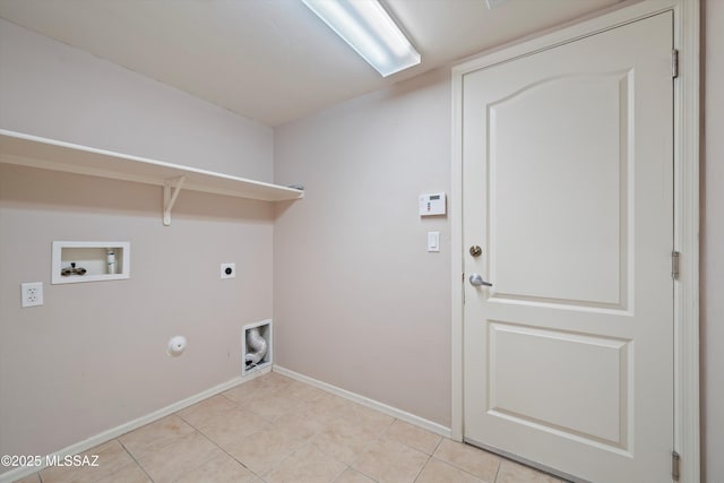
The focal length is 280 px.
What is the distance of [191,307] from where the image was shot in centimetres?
212

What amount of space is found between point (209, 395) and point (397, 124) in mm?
2463

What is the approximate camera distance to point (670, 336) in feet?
4.00

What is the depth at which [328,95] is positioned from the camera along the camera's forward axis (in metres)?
2.14

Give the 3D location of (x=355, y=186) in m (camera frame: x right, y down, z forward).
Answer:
(-0.05, -0.42, 2.17)

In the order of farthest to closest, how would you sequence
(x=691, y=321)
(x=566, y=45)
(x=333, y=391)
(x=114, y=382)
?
(x=333, y=391) > (x=114, y=382) > (x=566, y=45) > (x=691, y=321)

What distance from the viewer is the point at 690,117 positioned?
1167 mm

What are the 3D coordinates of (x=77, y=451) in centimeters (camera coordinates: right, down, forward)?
(-159, 118, 159)

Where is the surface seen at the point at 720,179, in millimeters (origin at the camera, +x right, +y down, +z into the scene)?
(1387, -241, 1103)

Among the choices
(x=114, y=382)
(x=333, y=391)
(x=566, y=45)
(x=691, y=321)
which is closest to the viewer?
(x=691, y=321)

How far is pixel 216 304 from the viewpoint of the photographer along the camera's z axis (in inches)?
89.2

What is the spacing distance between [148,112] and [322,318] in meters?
1.92

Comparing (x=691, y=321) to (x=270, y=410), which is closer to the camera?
(x=691, y=321)

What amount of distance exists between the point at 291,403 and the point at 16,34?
2.66 m

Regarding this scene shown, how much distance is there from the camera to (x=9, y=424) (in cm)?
141

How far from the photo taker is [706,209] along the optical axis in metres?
1.15

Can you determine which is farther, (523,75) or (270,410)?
(270,410)

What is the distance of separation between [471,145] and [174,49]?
5.88ft

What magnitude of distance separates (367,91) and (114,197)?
1796 mm

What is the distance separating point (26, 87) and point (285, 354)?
2.39 m

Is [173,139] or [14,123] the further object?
[173,139]

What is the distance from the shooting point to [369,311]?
82.0 inches

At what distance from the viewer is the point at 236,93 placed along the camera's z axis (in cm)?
212
